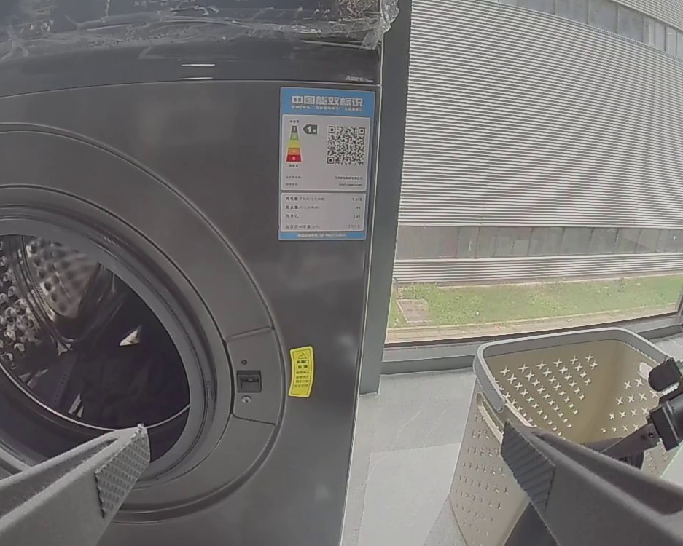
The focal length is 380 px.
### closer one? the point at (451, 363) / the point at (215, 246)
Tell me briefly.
The point at (215, 246) is closest.

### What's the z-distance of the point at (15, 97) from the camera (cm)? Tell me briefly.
It's about 19.9 centimeters away.

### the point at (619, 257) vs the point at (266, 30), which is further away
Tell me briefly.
That would be the point at (619, 257).

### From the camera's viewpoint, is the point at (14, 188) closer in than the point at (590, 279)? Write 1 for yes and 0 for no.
1

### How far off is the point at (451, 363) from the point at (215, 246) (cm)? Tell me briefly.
Roughly 97.9 centimeters in a straight line.

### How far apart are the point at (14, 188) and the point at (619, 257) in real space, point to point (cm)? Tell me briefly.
Somewhere around 152.4 centimeters.

